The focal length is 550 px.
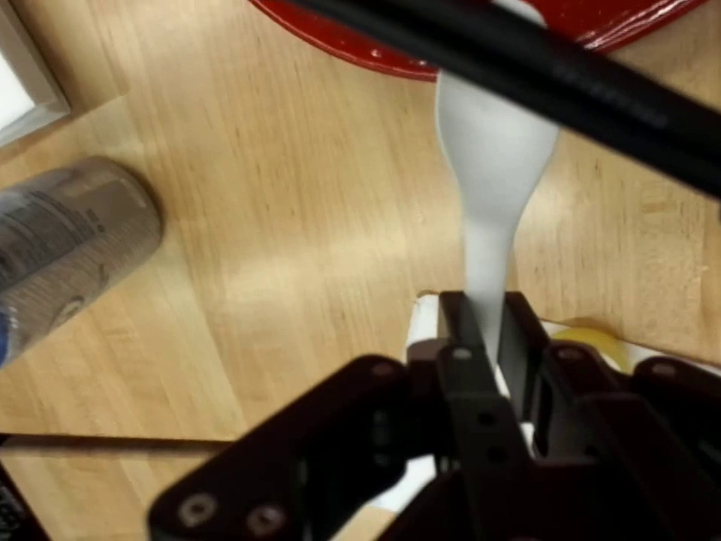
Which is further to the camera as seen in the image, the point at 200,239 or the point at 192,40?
the point at 200,239

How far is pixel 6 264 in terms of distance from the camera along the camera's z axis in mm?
227

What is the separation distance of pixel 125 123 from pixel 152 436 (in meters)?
0.225

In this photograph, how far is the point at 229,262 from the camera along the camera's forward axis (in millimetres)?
313

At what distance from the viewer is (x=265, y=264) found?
30.5cm

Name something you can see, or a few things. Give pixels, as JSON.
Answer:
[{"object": "black cable", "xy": [619, 98]}, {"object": "white spoon", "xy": [495, 151]}]

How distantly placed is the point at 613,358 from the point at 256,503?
0.220 metres

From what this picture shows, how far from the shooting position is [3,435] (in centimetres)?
47.2

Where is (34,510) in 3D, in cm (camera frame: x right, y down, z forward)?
(-27.7, 20.5, 48.4)

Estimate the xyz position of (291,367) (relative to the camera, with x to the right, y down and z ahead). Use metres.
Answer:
(-0.041, 0.059, 0.334)

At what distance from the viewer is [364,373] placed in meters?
0.116

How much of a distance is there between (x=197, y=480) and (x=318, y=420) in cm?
2.3

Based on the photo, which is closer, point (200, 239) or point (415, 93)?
point (415, 93)

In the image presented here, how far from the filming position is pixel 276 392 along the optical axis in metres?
0.347

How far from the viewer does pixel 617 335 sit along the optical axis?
264 mm

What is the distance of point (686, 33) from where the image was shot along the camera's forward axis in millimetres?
204

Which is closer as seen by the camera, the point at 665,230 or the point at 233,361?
the point at 665,230

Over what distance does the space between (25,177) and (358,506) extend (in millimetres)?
310
